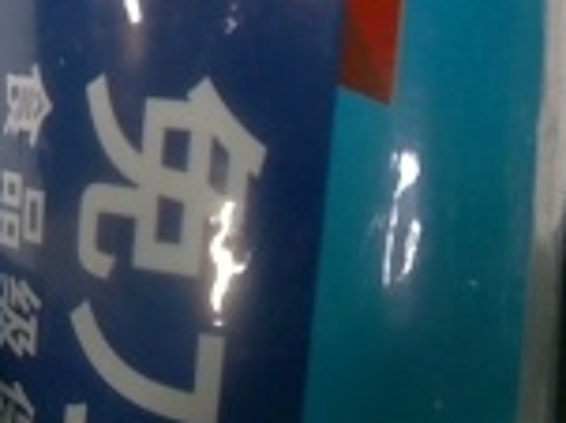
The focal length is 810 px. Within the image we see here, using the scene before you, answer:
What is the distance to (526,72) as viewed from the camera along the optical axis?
64 mm

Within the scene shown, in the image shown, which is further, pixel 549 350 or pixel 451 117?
pixel 549 350

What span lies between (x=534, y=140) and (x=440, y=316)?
0.051ft

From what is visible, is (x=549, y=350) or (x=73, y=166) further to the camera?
(x=549, y=350)

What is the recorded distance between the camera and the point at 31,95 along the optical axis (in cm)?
6.3

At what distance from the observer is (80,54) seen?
60mm

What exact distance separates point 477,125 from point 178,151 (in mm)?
22

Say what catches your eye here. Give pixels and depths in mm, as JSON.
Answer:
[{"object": "roll", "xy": [271, 185], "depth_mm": 60}]

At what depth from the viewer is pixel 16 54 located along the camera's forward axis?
0.207 ft

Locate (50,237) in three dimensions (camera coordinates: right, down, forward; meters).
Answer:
(-0.019, 0.002, 0.064)

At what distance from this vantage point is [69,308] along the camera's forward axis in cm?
6.4

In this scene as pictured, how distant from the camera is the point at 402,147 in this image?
61 mm

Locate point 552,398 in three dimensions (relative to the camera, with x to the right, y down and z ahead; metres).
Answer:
(0.026, 0.019, 0.086)

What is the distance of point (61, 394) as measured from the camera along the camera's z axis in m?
0.065

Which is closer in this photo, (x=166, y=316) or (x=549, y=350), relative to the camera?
(x=166, y=316)

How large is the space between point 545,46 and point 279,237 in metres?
0.026

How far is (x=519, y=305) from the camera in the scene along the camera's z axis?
0.069 m
